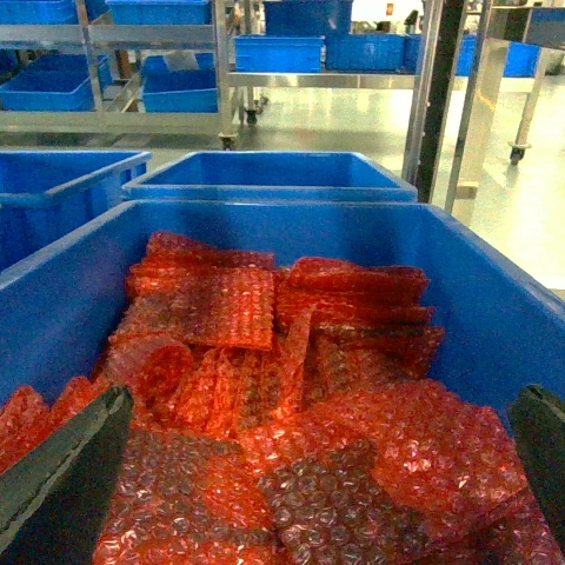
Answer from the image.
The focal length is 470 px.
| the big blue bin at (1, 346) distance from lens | 28.3 cm |
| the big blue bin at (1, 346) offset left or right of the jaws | Left 17.7 cm |
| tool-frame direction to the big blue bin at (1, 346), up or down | Down |
